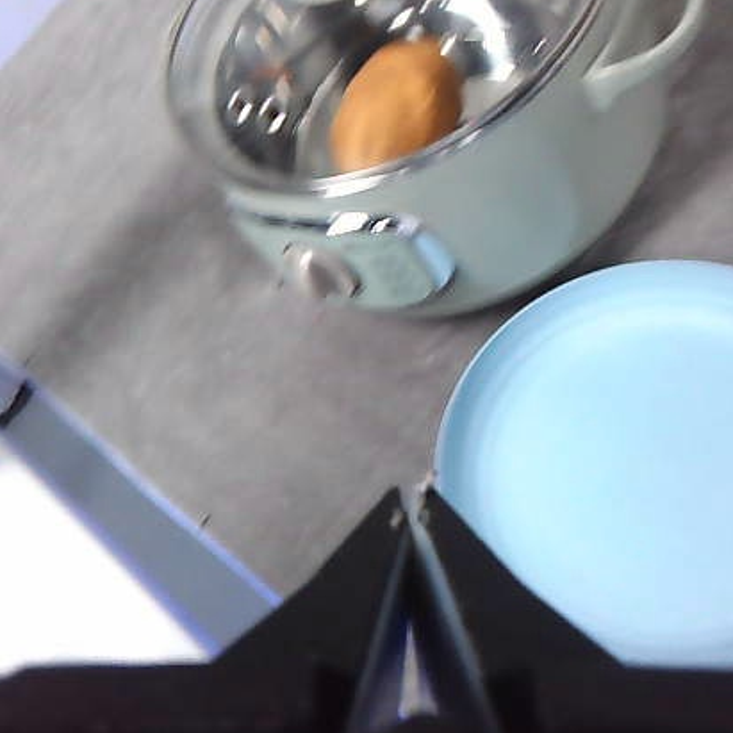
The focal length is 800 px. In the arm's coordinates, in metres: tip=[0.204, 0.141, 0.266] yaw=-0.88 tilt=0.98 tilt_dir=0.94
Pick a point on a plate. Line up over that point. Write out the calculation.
Plate: at (673, 443)
Where the gripper would land: (613, 723)
Gap right in the picture ≈ 0.044 m
Gap up in the picture ≈ 0.116 m
Picture right, in the arm's axes = (cos(yaw), sin(yaw)) = (cos(-0.88), sin(-0.88)) = (0.637, -0.771)
Picture up, in the arm's axes = (-sin(yaw), cos(yaw)) = (0.771, 0.637)
Move = gap right × picture right + gap up × picture up = 0.044 × (0.637, -0.771) + 0.116 × (0.771, 0.637) = (0.117, 0.040) m
Goal = tip + move = (0.204, 0.141) + (0.117, 0.040) = (0.321, 0.181) m
Distance to move = √(0.117² + 0.040²) = 0.124 m
Already lined up (within 0.02 m)? 0.124 ≥ 0.02, so no
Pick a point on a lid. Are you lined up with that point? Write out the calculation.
Lid: at (273, 34)
Where the gripper would land: (613, 723)
Gap right in the picture ≈ -0.133 m
Gap up in the picture ≈ 0.351 m
Picture right, in the arm's axes = (cos(yaw), sin(yaw)) = (cos(-0.88), sin(-0.88)) = (0.637, -0.771)
Picture up, in the arm's axes = (-sin(yaw), cos(yaw)) = (0.771, 0.637)
Move = gap right × picture right + gap up × picture up = -0.133 × (0.637, -0.771) + 0.351 × (0.771, 0.637) = (0.186, 0.326) m
Goal = tip + move = (0.204, 0.141) + (0.186, 0.326) = (0.390, 0.467) m
Distance to move = √(0.186² + 0.326²) = 0.375 m
Lined up (within 0.02 m)? 0.375 ≥ 0.02, so no
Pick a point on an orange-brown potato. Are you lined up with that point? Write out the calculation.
Orange-brown potato: at (400, 104)
Where the gripper would land: (613, 723)
Gap right in the picture ≈ -0.056 m
Gap up in the picture ≈ 0.272 m
Picture right, in the arm's axes = (cos(yaw), sin(yaw)) = (cos(-0.88), sin(-0.88)) = (0.637, -0.771)
Picture up, in the arm's axes = (-sin(yaw), cos(yaw)) = (0.771, 0.637)
Move = gap right × picture right + gap up × picture up = -0.056 × (0.637, -0.771) + 0.272 × (0.771, 0.637) = (0.174, 0.216) m
Goal = tip + move = (0.204, 0.141) + (0.174, 0.216) = (0.378, 0.357) m
Distance to move = √(0.174² + 0.216²) = 0.277 m
Lined up (within 0.02 m)? 0.277 ≥ 0.02, so no
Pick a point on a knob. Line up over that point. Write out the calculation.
Knob: at (320, 273)
Where the gripper would land: (613, 723)
Gap right in the picture ≈ -0.106 m
Gap up in the picture ≈ 0.194 m
Picture right, in the arm's axes = (cos(yaw), sin(yaw)) = (cos(-0.88), sin(-0.88)) = (0.637, -0.771)
Picture up, in the arm's axes = (-sin(yaw), cos(yaw)) = (0.771, 0.637)
Move = gap right × picture right + gap up × picture up = -0.106 × (0.637, -0.771) + 0.194 × (0.771, 0.637) = (0.082, 0.205) m
Goal = tip + move = (0.204, 0.141) + (0.082, 0.205) = (0.286, 0.346) m
Distance to move = √(0.082² + 0.205²) = 0.221 m
Already lined up (within 0.02 m)? 0.221 ≥ 0.02, so no
